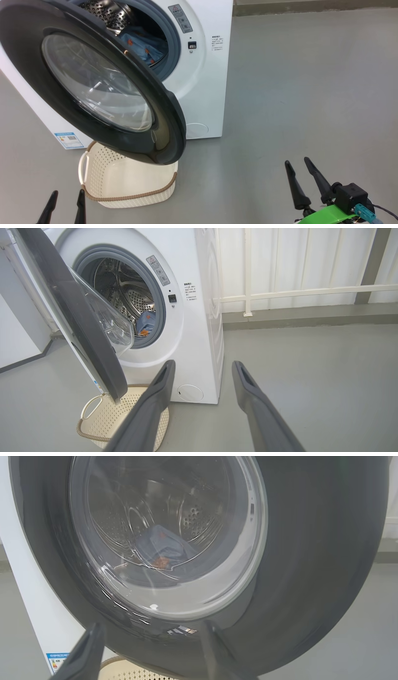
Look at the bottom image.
(1) I'd like the distance from the camera to pixel 16,533. Report lengths in cm.
Solution: 38.0
(2) What is the distance between pixel 351,639 and pixel 311,658, measured point to point? Report lengths in cm.
Solution: 20.0
(3) Tell me the distance from the viewpoint to pixel 12,673. Report lengths in cm.
Solution: 57.1
(4) Quick check: how far is pixel 336,582 from pixel 12,673? Report lengths in cm.
Solution: 77.8
(5) How much more distant than pixel 357,551 is pixel 351,639? Report lengths in cm.
Solution: 60.9
